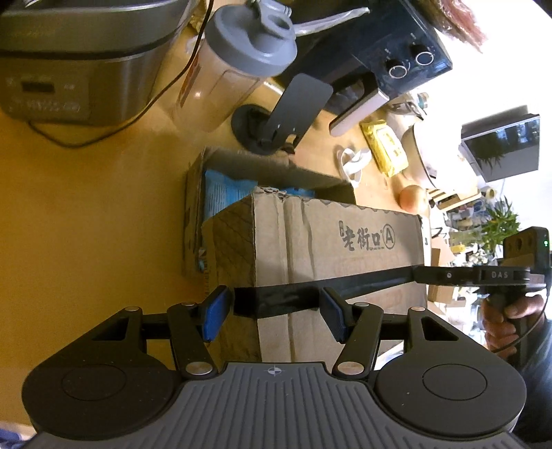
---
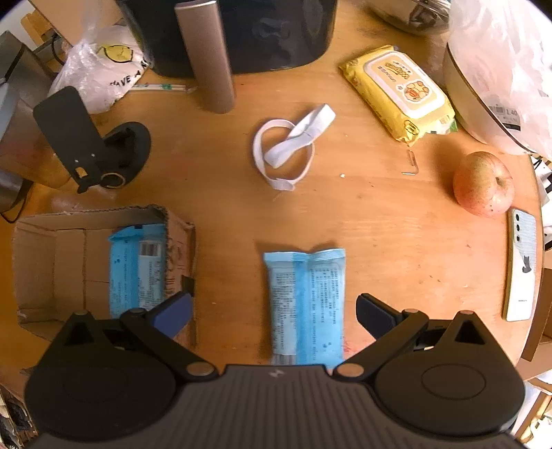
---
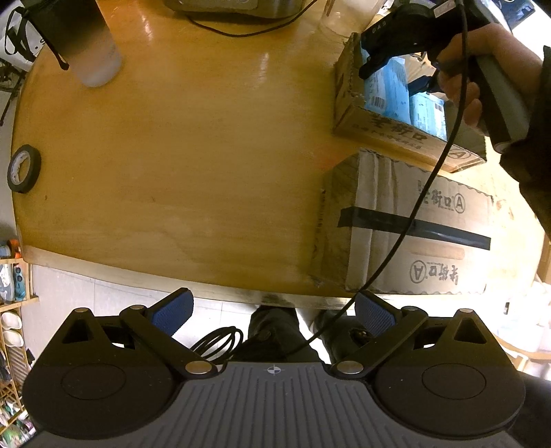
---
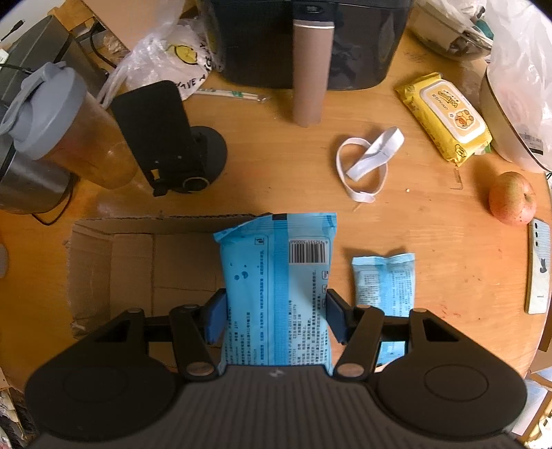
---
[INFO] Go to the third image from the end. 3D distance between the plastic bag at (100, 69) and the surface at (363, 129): 0.339m.
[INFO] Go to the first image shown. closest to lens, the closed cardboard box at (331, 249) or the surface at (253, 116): The closed cardboard box at (331, 249).
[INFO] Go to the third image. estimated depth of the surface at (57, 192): 0.238m.
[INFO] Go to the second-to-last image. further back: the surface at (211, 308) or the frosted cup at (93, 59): The surface at (211, 308).
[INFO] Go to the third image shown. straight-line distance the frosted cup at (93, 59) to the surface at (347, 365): 0.377m.
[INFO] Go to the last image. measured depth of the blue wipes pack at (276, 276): 0.123m.
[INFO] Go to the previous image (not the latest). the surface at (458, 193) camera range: 0.221m.
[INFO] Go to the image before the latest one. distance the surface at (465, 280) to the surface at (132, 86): 0.466m.
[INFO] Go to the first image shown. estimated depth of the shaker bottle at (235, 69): 0.174m.
